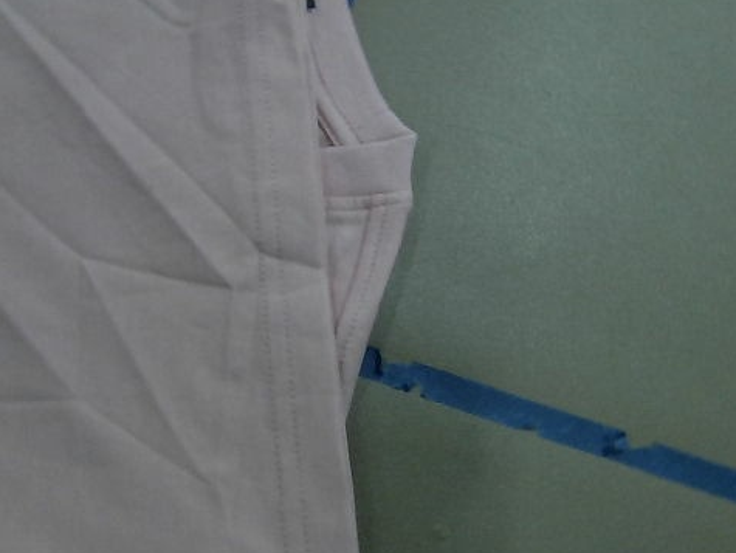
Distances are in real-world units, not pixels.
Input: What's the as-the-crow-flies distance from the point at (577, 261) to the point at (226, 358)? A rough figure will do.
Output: 5 inches
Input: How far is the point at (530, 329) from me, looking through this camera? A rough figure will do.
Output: 9 inches
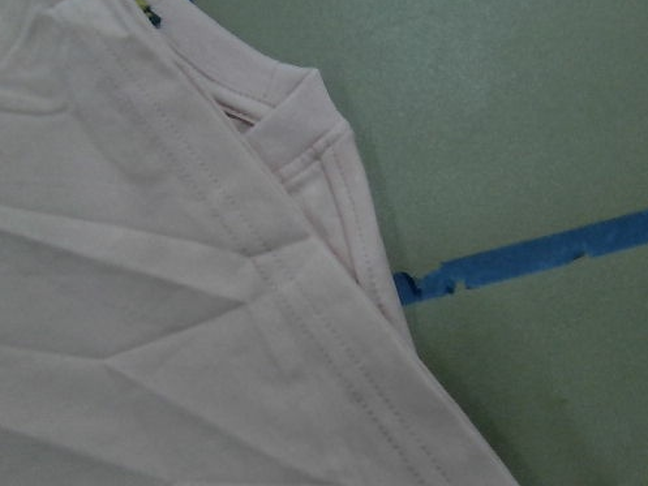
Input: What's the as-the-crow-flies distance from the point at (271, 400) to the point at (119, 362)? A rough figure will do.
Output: 2 inches
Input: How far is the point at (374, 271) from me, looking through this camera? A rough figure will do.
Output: 7 inches
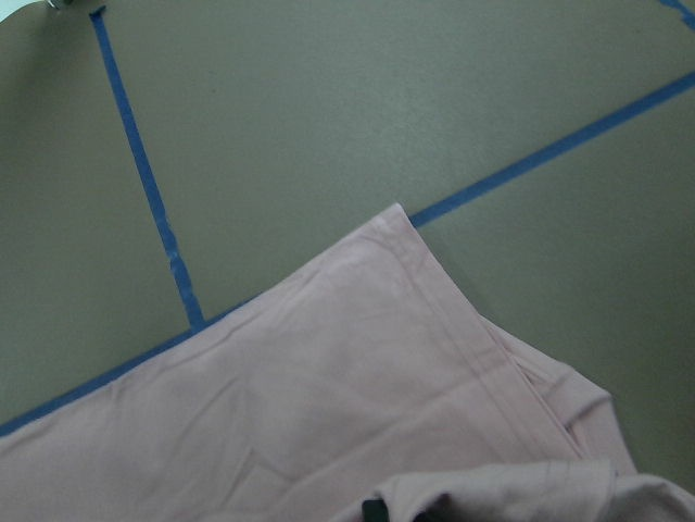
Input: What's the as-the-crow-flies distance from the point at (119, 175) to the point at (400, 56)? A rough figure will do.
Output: 9 inches
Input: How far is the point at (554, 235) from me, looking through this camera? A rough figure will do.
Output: 12 inches
